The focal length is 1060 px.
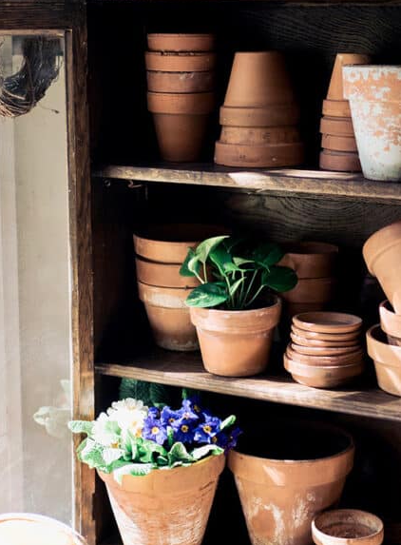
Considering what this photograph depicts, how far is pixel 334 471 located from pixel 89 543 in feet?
1.76

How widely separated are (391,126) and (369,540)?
0.79 metres

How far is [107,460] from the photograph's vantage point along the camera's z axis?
81.4 inches

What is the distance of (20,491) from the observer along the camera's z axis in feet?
7.41

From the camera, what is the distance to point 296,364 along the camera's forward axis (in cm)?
206

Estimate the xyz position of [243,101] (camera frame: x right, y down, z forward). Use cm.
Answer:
(8, -34, 207)

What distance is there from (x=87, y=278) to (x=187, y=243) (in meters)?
0.21

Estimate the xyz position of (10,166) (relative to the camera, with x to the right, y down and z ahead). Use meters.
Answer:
(-0.40, -0.22, 2.23)

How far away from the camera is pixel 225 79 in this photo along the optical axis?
2269 millimetres

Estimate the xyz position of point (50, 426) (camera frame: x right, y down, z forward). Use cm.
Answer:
(-31, 32, 225)

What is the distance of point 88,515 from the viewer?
2246 mm

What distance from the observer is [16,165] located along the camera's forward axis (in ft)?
7.27

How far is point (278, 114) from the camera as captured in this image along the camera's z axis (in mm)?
2070

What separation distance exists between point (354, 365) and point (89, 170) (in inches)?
25.4

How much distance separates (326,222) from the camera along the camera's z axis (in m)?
2.32

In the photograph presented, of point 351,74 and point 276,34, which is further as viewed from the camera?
point 276,34

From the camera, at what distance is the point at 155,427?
2.09 m

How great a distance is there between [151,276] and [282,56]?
526mm

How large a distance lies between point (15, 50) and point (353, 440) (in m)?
1.06
